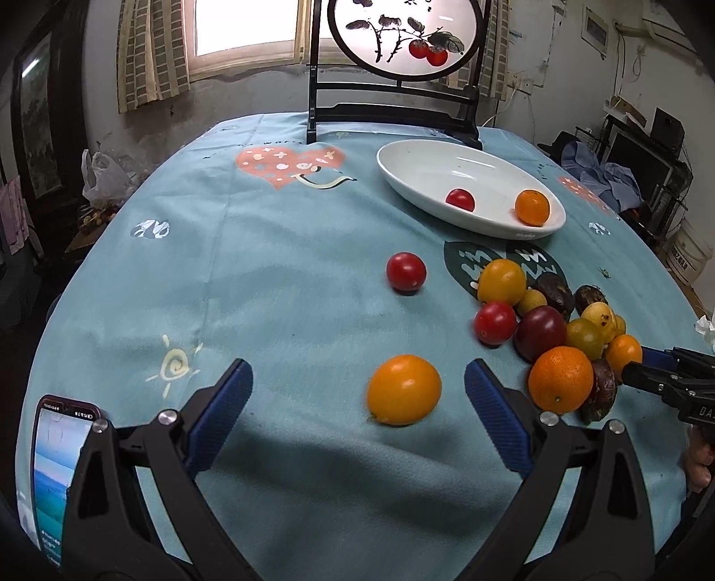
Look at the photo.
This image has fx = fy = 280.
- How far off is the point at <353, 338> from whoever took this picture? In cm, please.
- Close to 17 centimeters.
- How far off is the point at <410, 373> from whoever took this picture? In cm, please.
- Close to 12 centimeters.
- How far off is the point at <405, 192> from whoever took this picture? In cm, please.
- Close to 26 centimeters.
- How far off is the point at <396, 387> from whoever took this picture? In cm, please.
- Close to 12 centimeters.
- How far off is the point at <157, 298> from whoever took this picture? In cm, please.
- Close to 17 centimeters.
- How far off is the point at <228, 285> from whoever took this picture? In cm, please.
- Close to 19 centimeters.
